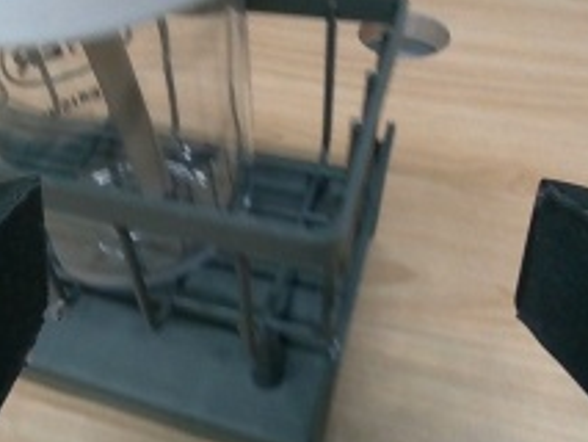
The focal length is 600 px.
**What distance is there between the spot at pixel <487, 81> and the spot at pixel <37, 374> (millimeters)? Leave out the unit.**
248

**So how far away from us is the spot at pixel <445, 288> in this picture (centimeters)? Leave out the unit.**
22.6

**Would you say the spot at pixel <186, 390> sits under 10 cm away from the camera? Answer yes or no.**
No.

